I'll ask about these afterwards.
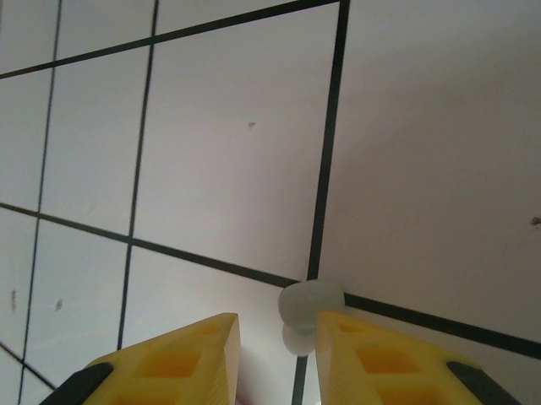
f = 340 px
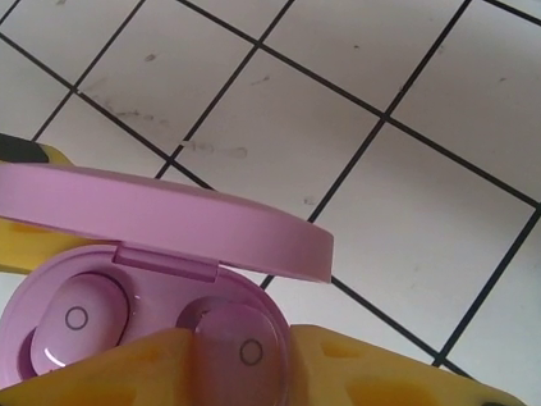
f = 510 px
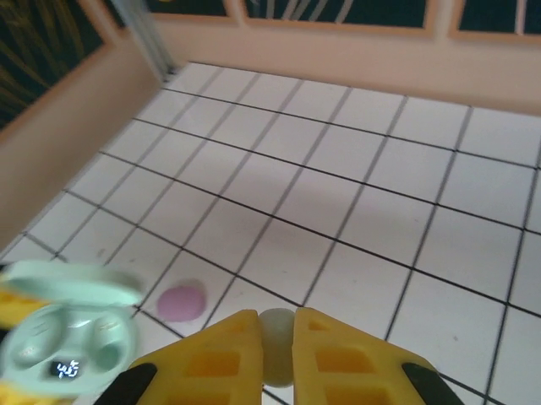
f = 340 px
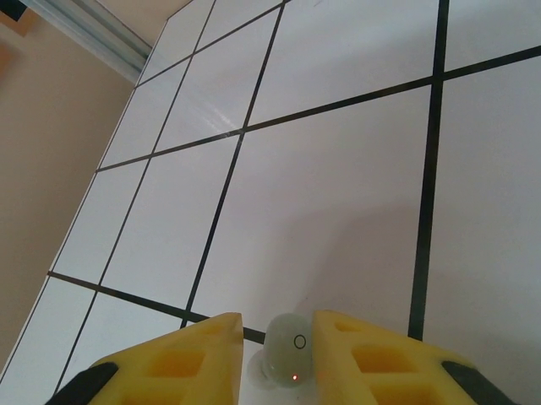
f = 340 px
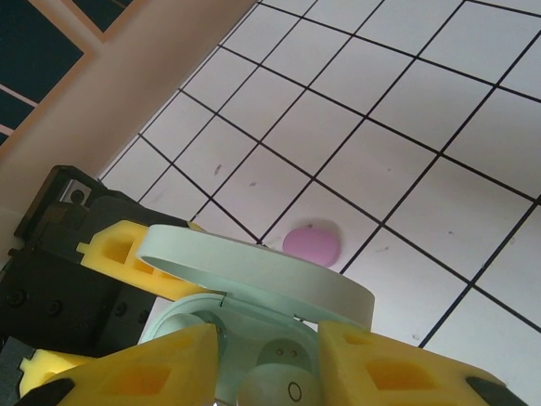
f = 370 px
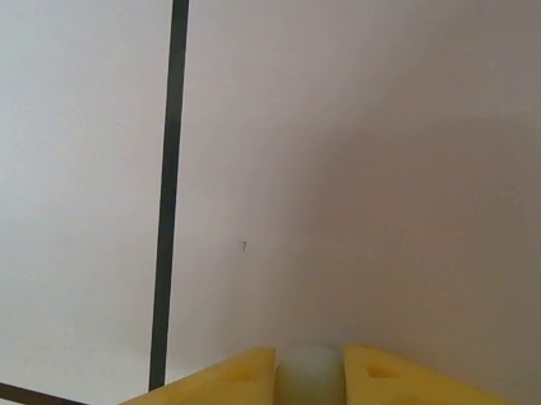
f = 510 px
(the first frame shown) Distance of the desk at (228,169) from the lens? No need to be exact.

~13 centimetres.

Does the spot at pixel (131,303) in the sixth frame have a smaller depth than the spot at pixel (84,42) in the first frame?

Yes.

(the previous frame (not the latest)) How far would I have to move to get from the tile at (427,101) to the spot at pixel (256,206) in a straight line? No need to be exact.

~24 centimetres.

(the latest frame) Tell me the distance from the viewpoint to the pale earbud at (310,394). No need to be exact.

~9 centimetres.

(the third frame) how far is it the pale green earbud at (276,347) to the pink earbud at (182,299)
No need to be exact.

~38 centimetres.

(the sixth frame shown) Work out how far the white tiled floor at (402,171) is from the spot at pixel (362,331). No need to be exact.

~3 centimetres.

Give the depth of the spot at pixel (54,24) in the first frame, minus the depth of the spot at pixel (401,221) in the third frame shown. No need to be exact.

-22 centimetres.

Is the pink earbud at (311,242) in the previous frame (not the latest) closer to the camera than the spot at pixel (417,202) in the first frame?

No.

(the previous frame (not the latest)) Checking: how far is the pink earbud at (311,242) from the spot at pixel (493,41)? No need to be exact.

~32 centimetres.

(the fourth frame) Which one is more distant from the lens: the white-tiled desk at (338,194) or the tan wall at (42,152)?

The tan wall.

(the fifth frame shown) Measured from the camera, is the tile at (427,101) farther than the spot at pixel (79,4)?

No.

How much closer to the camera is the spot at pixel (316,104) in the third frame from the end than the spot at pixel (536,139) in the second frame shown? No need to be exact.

14 centimetres.

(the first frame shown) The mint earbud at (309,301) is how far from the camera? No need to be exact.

~10 centimetres.

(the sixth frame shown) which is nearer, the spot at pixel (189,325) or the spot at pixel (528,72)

The spot at pixel (528,72).

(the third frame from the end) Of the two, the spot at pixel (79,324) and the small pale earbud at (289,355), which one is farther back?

The spot at pixel (79,324).

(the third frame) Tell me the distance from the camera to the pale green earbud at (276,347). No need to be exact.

~9 centimetres.

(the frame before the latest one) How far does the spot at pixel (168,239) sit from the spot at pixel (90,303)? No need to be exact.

~8 centimetres.

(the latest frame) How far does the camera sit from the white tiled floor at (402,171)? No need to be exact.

~9 centimetres.

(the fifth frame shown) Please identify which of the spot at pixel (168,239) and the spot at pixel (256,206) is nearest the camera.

The spot at pixel (168,239).

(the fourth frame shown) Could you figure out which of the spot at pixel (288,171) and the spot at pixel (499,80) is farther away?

The spot at pixel (288,171).

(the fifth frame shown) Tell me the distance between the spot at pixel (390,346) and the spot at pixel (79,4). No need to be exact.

~62 centimetres.

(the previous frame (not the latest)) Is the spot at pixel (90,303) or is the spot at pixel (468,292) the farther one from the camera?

The spot at pixel (468,292).

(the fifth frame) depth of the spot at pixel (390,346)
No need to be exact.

~7 centimetres.

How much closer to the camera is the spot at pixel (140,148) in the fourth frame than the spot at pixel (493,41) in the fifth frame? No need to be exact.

16 centimetres.

